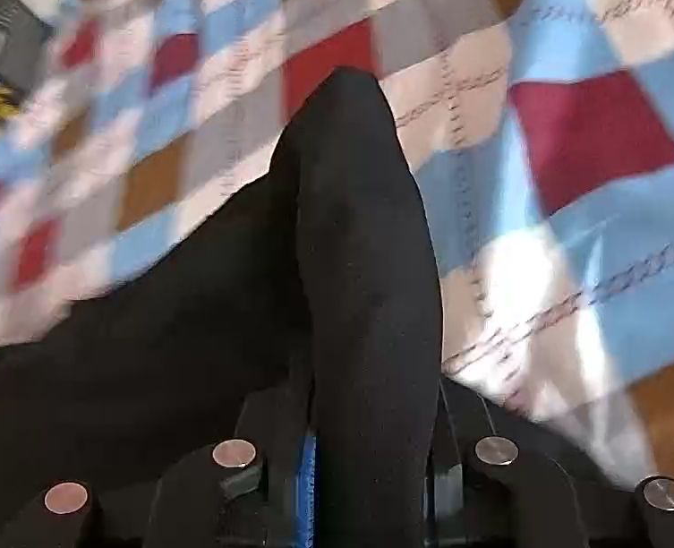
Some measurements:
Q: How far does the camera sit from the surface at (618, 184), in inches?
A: Around 8.5in.
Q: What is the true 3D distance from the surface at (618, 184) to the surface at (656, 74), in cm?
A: approx 6.8cm
